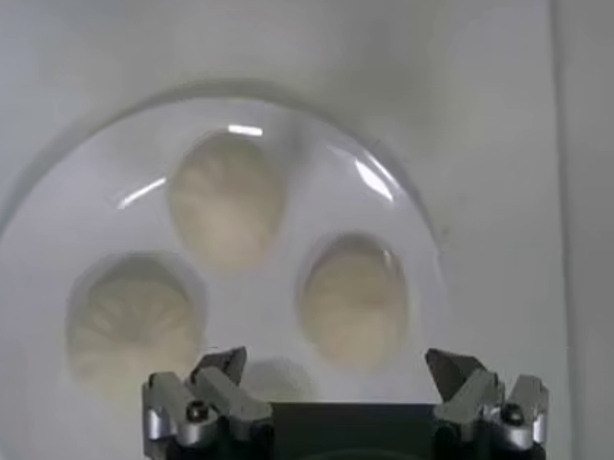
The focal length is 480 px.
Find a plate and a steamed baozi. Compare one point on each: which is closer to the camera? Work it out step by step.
Plate: at (35, 224), depth ≈ 29.4 cm
Steamed baozi: at (225, 203), depth ≈ 33.2 cm
Comparison: 29.4 < 33.2
Answer: plate
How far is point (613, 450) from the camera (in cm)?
39.4
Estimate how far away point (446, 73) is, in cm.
38.1
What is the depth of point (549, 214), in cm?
40.6
